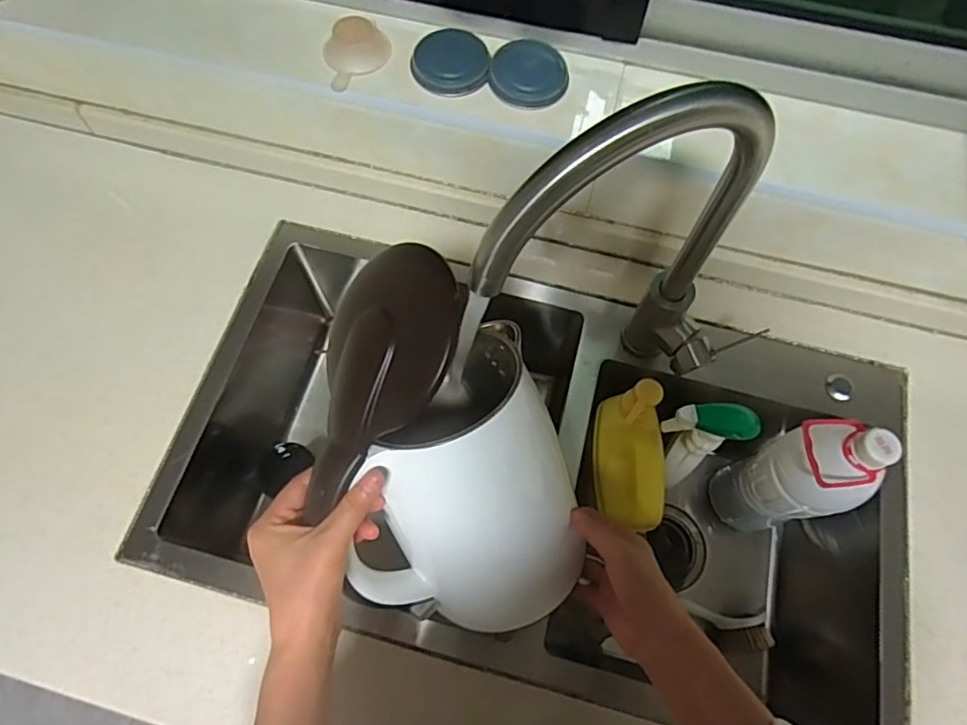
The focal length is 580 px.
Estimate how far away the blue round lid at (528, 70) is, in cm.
59.1
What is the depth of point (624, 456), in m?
0.560
